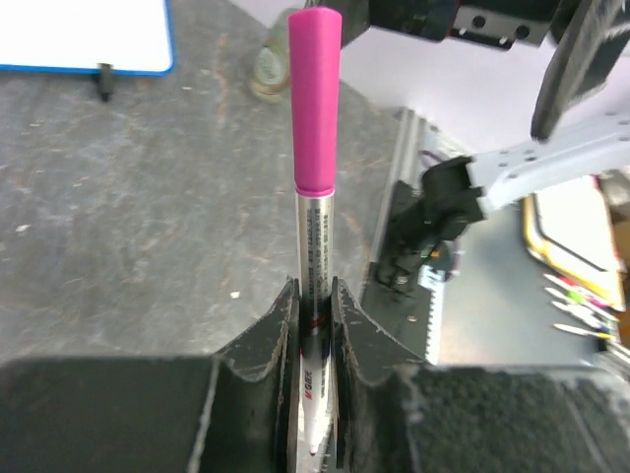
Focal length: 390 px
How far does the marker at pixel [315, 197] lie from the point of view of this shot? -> 10.4 cm
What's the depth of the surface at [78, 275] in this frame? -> 35.2 cm
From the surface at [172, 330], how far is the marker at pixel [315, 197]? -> 32.0 cm
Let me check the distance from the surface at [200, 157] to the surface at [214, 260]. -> 13.8 cm
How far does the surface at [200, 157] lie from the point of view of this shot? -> 47.5 cm
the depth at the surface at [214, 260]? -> 42.5 cm
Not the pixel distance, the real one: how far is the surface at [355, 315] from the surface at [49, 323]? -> 32.2 cm
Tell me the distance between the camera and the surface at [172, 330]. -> 37.2 cm
